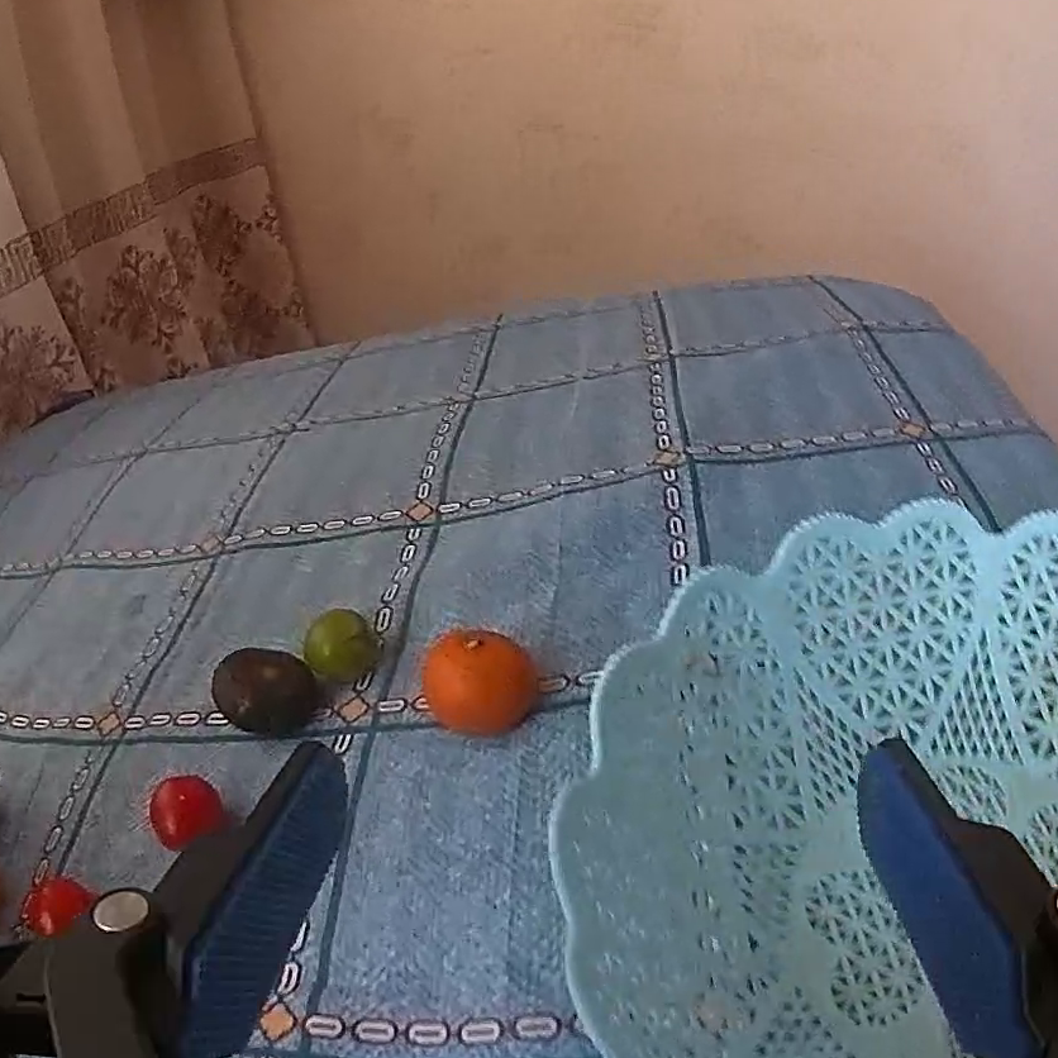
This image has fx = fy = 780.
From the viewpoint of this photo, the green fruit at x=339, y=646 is 28.9 centimetres away.
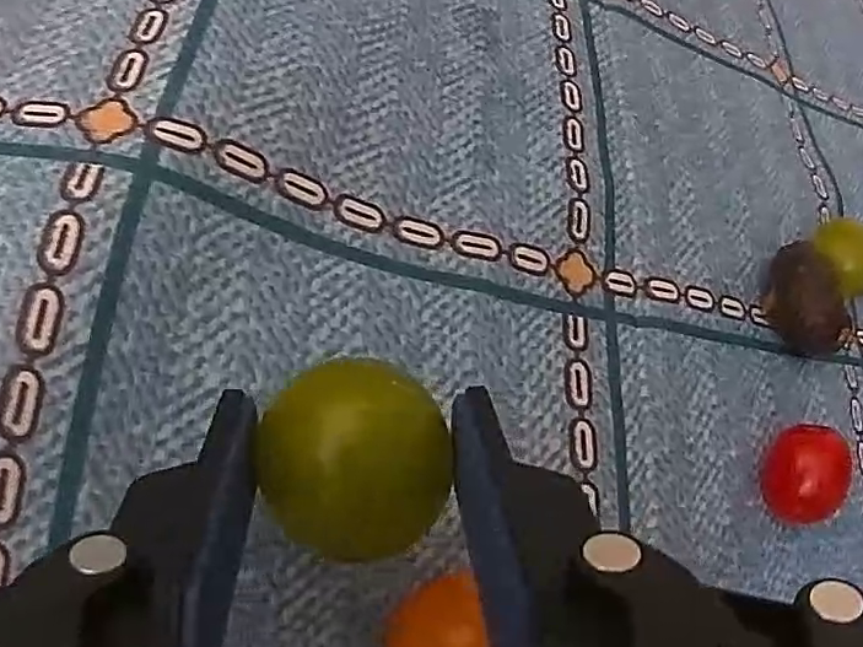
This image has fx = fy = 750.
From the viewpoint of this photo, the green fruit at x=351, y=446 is 11.1 centimetres away.
